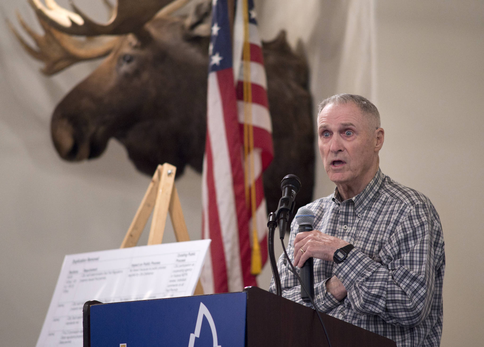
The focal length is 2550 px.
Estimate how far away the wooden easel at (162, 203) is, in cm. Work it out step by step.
Endpoints: (158, 165), (158, 244)
Real size ≈ 22.1 cm
Apparent size = 244 - 165 = 79 px
Distance from the camera = focal length · real size / apparent size = 2550 · 22.1 / 79 = 713.4 cm
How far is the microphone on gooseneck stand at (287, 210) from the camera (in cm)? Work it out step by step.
Endpoints: (297, 176), (279, 237)
Real size ≈ 15.6 cm
Apparent size = √((297 - 279)² + (237 - 176)²) = 64 px
Distance from the camera = focal length · real size / apparent size = 2550 · 15.6 / 64 = 621.6 cm
